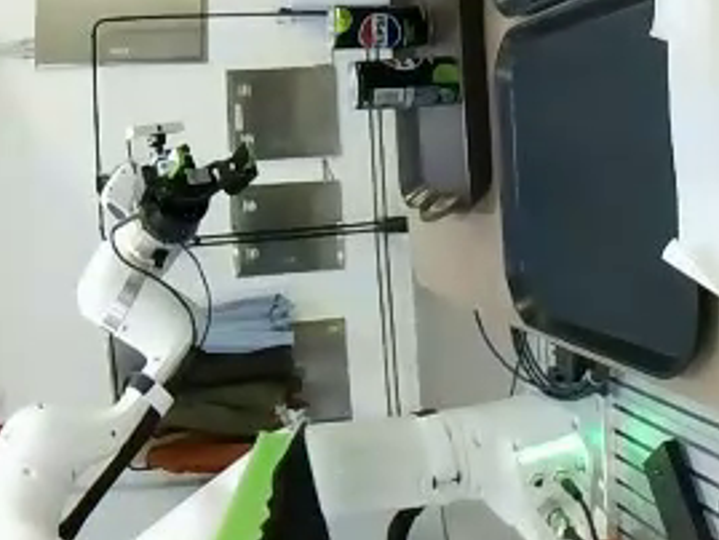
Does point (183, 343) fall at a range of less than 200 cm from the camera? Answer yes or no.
Yes.

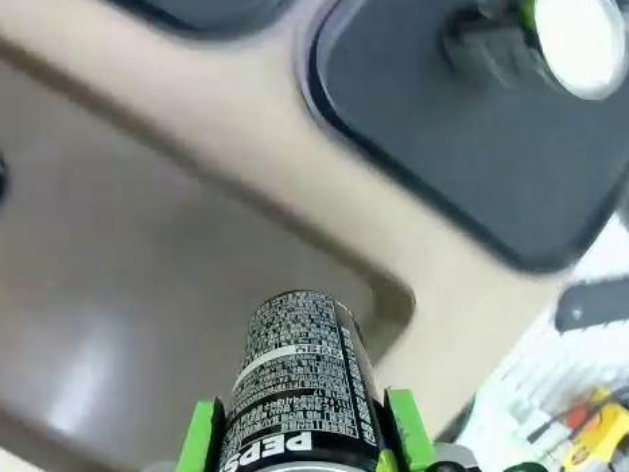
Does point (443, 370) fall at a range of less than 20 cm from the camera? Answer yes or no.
No.

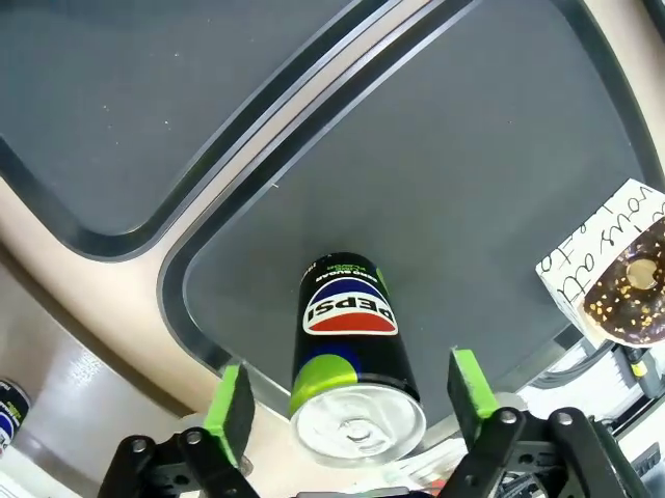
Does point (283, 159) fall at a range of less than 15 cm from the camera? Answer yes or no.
No.

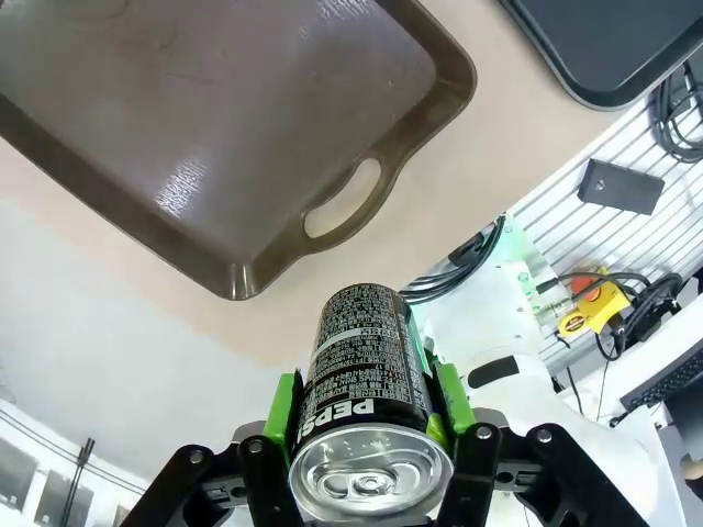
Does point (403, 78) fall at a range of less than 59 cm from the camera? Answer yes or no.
Yes.

